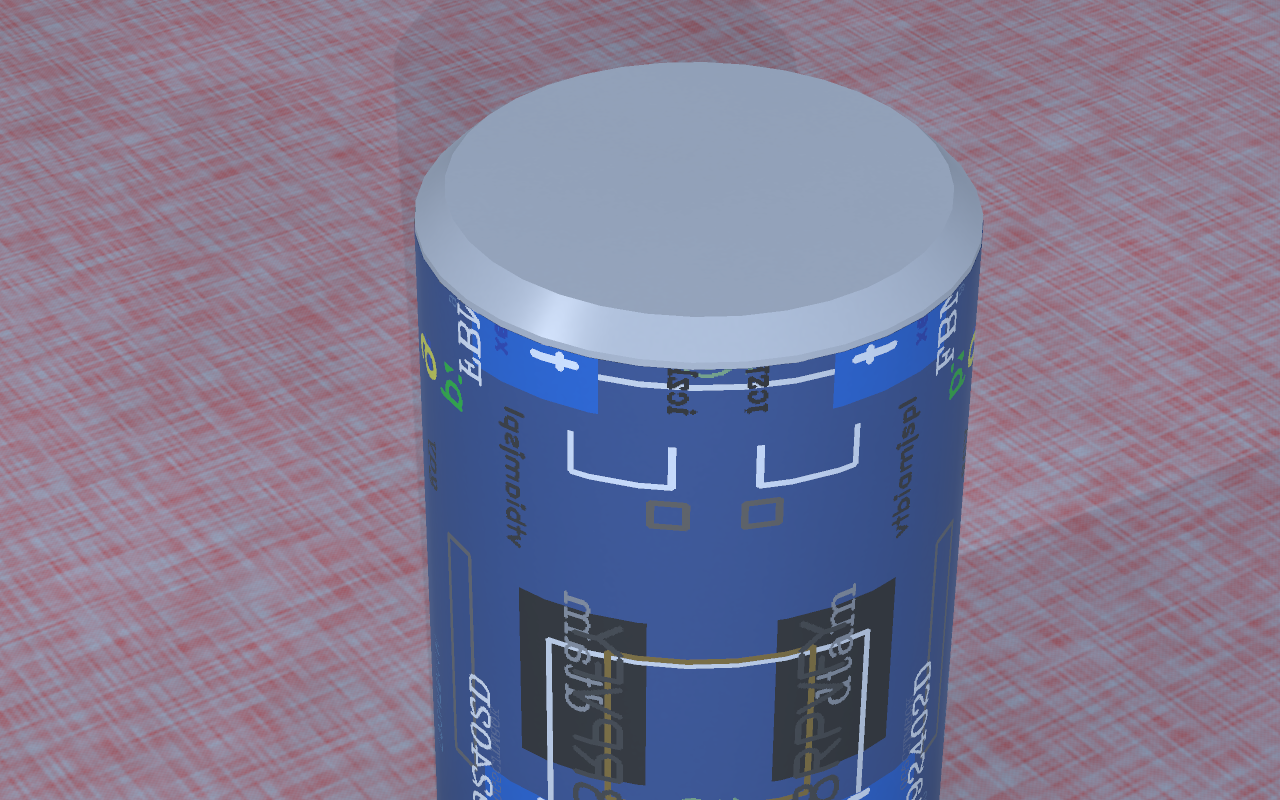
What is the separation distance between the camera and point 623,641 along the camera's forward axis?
40.5cm

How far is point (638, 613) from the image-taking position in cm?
40.2

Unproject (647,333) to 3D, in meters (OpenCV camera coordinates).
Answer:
(0.001, -0.008, 0.381)

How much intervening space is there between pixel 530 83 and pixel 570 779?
26.8cm

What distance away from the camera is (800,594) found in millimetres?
402

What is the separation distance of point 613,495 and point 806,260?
0.038 meters

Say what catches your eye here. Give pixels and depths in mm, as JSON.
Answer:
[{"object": "can", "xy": [694, 439], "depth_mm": 386}]

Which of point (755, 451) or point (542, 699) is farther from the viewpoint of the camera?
point (542, 699)

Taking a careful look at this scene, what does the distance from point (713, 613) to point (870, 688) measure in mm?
29

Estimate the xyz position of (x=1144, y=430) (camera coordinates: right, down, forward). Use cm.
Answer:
(8.9, 0.5, 55.6)

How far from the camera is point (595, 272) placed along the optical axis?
0.389 metres

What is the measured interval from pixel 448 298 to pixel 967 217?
6.8 centimetres

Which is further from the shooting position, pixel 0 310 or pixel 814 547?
pixel 0 310

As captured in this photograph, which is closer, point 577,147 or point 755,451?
point 755,451

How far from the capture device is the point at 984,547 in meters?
0.527

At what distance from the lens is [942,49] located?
0.676 metres

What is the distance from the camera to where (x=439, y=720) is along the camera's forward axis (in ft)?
1.460

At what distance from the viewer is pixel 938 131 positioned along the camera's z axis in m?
0.646
